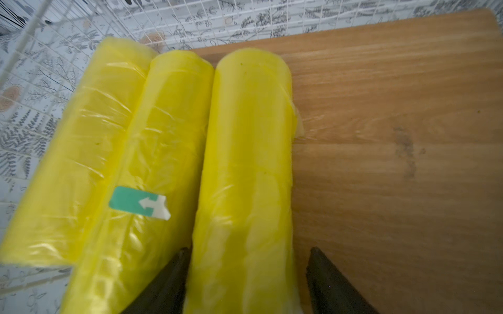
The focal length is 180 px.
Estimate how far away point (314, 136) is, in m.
0.117
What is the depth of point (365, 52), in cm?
12.7
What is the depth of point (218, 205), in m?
0.074
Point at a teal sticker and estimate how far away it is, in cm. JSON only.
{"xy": [133, 201], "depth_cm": 7.9}
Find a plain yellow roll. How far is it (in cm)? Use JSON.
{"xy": [133, 242], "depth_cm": 7.5}
